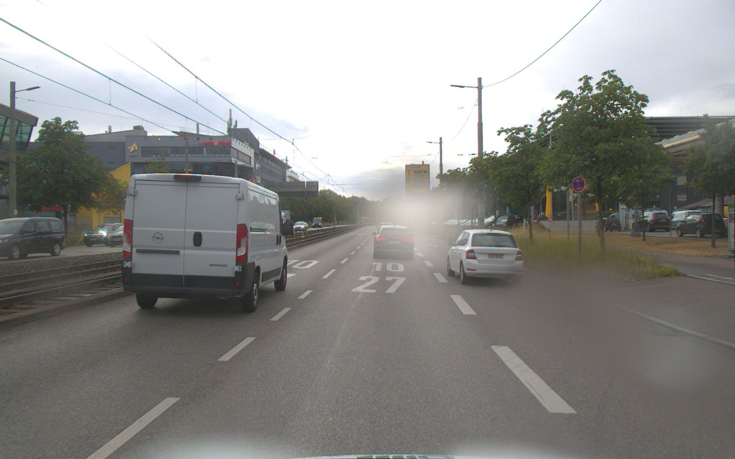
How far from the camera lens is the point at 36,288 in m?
15.8

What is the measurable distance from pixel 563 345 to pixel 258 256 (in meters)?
5.23

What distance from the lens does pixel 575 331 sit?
32.1ft

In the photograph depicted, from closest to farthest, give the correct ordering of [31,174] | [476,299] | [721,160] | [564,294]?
1. [476,299]
2. [564,294]
3. [721,160]
4. [31,174]

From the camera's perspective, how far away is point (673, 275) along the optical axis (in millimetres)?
17085

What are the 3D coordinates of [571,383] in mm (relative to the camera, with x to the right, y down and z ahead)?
(2035, 1548, 6362)

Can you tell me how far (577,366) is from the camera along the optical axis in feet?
23.5

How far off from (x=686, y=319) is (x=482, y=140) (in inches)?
1340

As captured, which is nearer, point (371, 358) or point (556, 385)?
point (556, 385)

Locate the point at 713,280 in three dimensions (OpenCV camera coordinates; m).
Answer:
(8.51, 1.31, 15.48)

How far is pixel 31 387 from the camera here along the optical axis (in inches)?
225

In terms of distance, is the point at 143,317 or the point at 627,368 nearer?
the point at 627,368

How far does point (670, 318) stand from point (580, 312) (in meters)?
1.58

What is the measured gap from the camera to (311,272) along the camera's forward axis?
19.2m

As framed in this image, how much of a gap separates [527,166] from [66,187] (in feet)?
127

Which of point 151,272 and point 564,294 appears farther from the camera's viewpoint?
point 564,294

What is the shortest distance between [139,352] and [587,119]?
52.4 feet

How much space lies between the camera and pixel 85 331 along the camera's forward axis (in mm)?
8603

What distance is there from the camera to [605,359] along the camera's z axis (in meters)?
7.59

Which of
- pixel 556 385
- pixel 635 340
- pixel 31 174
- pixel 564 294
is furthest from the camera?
pixel 31 174

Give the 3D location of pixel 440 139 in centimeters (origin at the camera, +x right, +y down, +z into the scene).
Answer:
(814, -996, 7509)

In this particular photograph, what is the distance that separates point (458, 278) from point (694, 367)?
1122cm

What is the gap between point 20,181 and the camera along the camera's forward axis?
49918 mm
